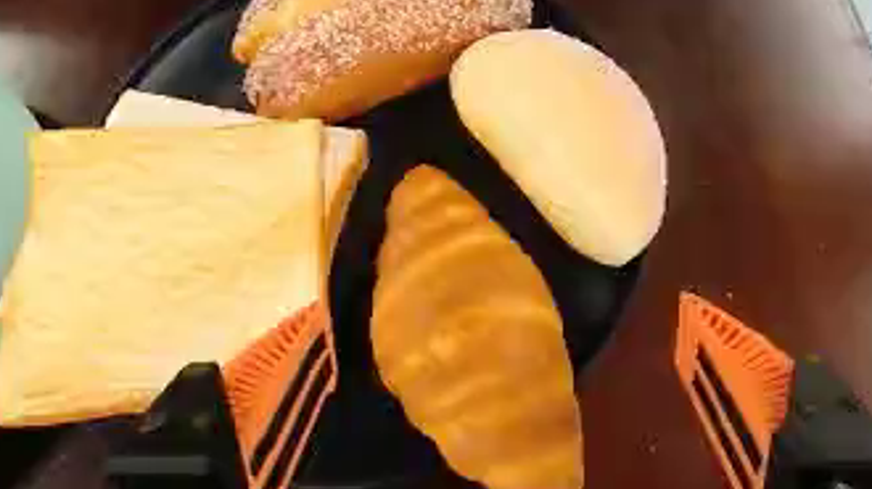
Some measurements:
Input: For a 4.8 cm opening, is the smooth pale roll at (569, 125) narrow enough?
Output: no
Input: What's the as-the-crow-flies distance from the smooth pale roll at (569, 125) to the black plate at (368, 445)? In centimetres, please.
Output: Somewhere around 14.5 cm.
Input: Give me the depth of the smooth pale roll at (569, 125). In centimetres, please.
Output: The smooth pale roll at (569, 125) sits about 24.3 cm away.
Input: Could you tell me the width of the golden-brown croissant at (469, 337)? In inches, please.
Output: roughly 2.6 in
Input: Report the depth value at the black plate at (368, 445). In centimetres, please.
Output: Roughly 24.1 cm.
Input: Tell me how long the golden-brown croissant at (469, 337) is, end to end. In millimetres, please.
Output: Somewhere around 109 mm.
